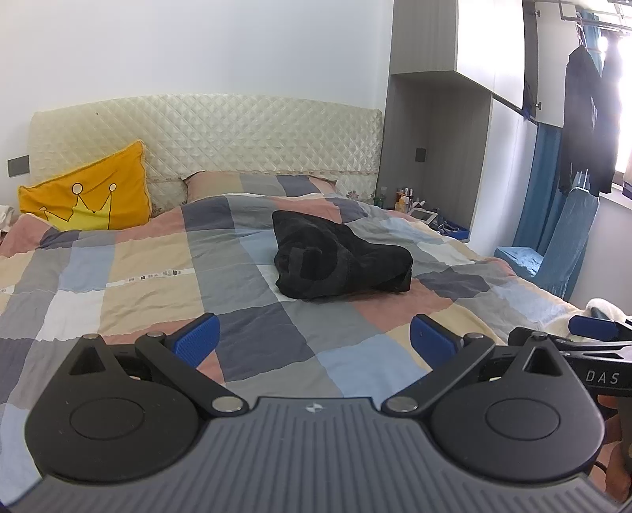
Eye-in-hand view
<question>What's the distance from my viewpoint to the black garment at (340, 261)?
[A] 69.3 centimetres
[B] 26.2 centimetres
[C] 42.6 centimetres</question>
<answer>A</answer>
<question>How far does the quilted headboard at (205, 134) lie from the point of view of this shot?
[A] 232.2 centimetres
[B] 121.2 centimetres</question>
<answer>B</answer>
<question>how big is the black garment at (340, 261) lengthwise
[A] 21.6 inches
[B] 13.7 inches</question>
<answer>B</answer>
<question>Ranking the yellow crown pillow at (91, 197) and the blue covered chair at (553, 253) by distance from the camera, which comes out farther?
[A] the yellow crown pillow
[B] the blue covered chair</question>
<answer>B</answer>
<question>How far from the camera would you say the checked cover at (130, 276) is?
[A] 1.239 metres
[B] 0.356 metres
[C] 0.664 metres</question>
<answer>C</answer>
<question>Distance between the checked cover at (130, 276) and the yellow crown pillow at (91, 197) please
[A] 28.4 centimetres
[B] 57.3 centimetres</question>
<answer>B</answer>
